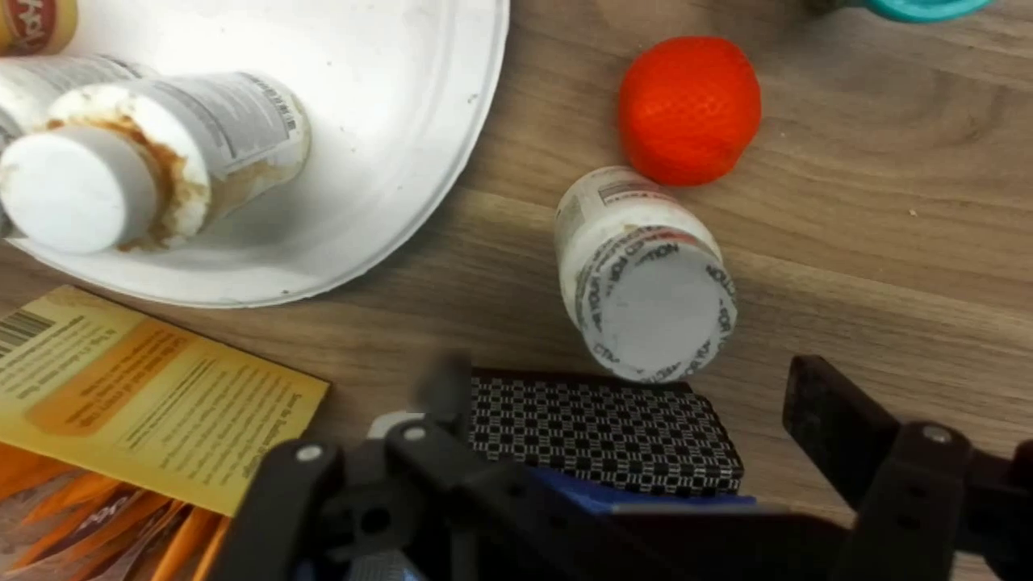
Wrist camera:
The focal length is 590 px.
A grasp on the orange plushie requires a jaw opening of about 4.3 centimetres.
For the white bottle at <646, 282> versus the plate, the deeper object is the plate.
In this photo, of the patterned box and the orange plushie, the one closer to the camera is the orange plushie.
